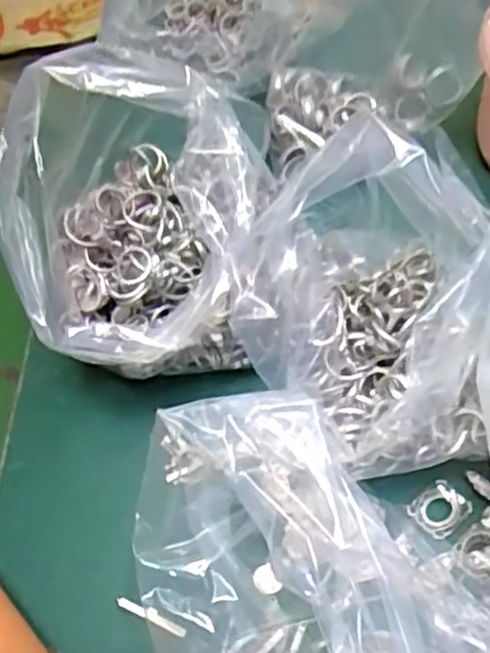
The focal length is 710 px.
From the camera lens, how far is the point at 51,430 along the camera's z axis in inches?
15.86

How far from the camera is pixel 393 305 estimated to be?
1.339 ft

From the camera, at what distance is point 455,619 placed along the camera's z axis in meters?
0.340

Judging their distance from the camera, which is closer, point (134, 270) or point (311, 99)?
point (134, 270)

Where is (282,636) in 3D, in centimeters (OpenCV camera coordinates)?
(1.8, 15.2, 33.7)

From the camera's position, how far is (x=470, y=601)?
350 millimetres

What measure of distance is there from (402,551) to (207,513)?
110mm

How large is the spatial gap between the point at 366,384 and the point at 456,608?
11.9 cm

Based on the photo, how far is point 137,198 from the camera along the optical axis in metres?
0.416

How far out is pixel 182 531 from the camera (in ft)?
1.050

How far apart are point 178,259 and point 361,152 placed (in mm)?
106

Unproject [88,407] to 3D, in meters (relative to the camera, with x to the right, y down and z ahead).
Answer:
(-0.094, 0.049, 0.414)

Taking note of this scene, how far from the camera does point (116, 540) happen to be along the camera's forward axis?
36.6 centimetres

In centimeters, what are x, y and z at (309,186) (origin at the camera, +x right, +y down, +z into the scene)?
(2.7, -6.2, 34.2)

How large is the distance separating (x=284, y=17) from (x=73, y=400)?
0.331m

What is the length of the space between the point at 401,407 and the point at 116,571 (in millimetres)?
167

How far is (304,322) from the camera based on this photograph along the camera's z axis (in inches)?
15.75

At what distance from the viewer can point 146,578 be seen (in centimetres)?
30.8

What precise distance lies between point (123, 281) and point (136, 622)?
18.1 cm
